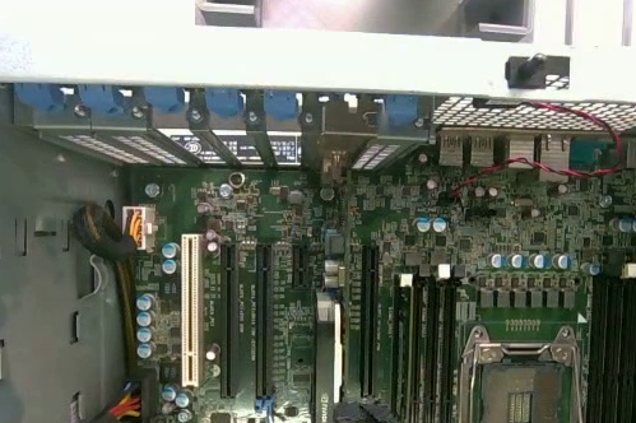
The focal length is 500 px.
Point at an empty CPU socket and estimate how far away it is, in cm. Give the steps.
Location: (521, 403)
Endpoints: (461, 394), (579, 396)
Span in pixels = √((579 - 461)² + (396 - 394)²) = 118 px
Actual span ≈ 7.6 cm
Depth = focal length · actual span / span in pixels = 500 · 7.6 / 118 = 32.2 cm
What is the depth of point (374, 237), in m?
0.30
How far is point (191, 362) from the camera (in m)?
0.28
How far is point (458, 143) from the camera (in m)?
0.28
